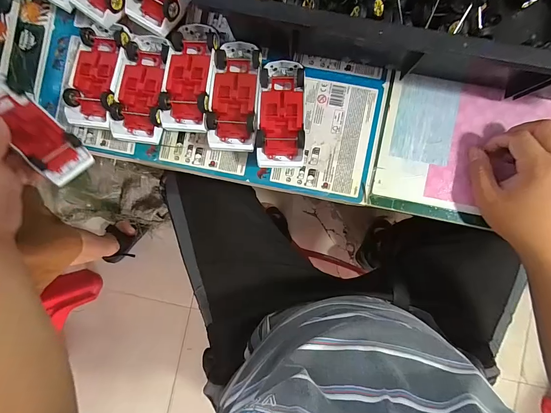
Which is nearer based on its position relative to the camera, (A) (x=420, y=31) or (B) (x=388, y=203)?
(A) (x=420, y=31)

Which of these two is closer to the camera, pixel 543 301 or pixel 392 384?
pixel 392 384

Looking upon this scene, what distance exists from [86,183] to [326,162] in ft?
2.921

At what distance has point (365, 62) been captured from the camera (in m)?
0.342

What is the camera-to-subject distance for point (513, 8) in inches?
13.20

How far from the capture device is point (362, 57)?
0.337m

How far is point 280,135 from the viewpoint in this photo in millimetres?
337

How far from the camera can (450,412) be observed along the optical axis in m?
0.234

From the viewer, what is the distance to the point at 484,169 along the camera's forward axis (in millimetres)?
323

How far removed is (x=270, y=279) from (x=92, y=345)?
2.885 ft

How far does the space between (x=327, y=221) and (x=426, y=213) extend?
0.720 meters

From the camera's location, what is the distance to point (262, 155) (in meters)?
0.338

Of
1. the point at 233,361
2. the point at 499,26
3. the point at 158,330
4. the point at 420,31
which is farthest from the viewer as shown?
the point at 158,330

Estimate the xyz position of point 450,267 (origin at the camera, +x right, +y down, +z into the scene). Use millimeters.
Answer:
(290, 101, 483)

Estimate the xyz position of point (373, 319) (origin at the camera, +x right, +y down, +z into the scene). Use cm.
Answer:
(11.1, 12.8, 33.0)

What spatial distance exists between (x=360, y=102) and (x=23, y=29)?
440 mm

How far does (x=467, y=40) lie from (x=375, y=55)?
0.310ft

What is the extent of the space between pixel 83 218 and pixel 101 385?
56.8cm

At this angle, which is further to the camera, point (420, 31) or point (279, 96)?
point (279, 96)

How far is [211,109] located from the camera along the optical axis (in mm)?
332

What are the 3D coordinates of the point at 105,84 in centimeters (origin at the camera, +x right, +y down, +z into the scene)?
(-19.3, -13.9, 33.2)

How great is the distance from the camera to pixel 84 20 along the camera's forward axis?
1.220 ft

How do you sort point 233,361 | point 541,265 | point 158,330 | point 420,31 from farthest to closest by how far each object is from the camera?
point 158,330 > point 233,361 > point 541,265 > point 420,31
